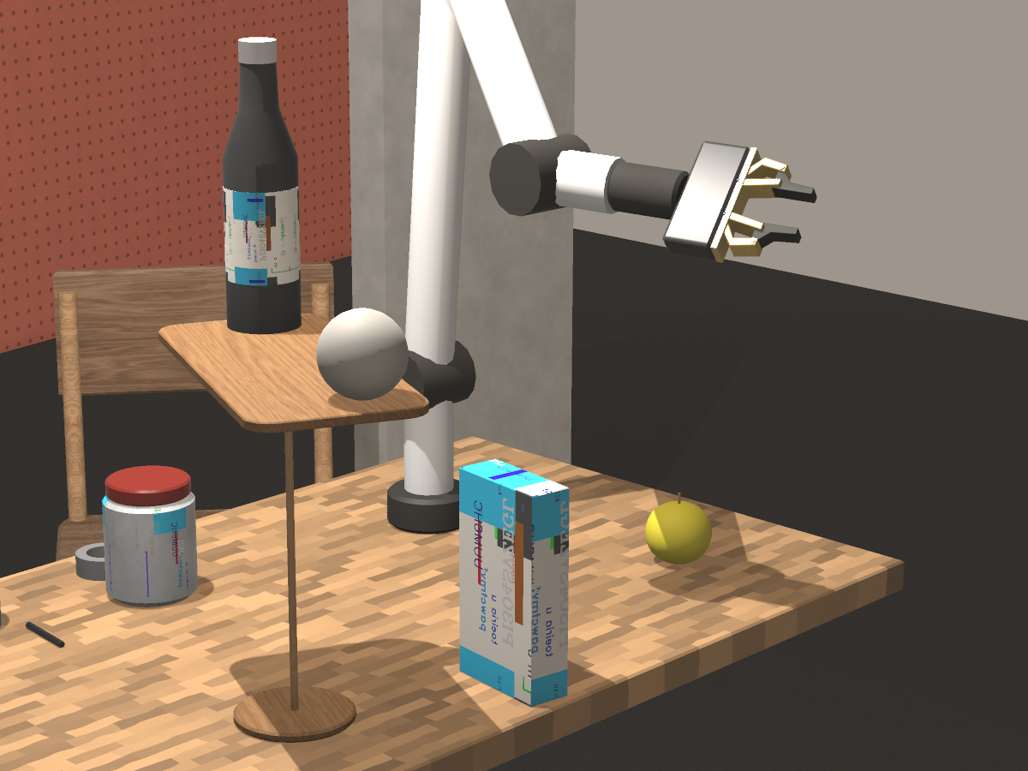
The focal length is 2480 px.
What is the depth value of the jar at (150, 536)? I need it in meters. 2.19 metres
How far is the ball at (362, 354) from me, looking through this camera? I need it in meters. 1.76 metres
Find the depth of the bottle at (260, 202). I need it in meters. 1.95 metres
Tell me the distance between the camera and the spot at pixel (175, 626). I need it in meters. 2.17 metres
Between the ball at (362, 354) and the bottle at (260, 202), what's the distance? I need it in meters. 0.24 metres
